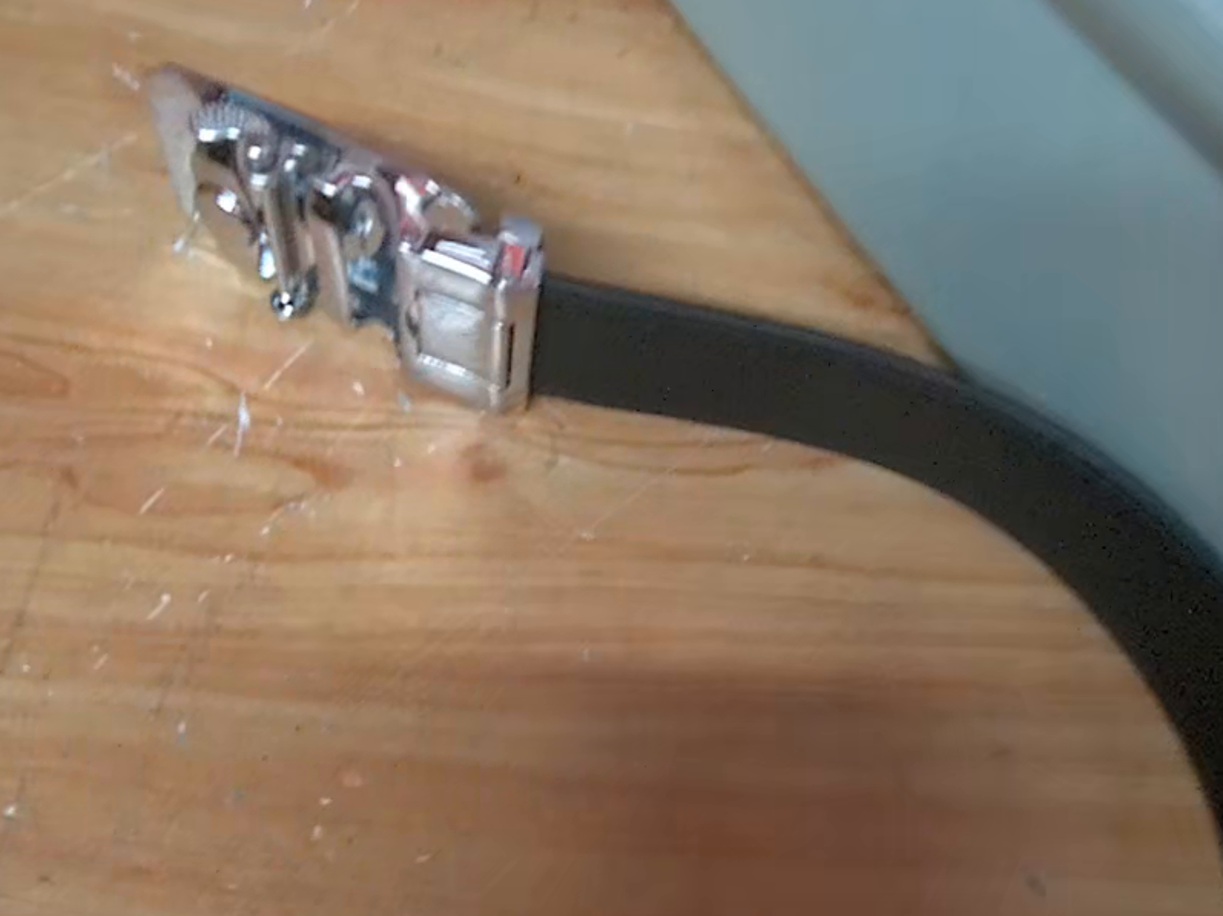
> How long is the buckle, measured along its longest visible side?
8.0 cm.
> Compute the norm of the vector from the buckle @ x=352, y=233 to the belt @ x=270, y=181.
1.7 cm.
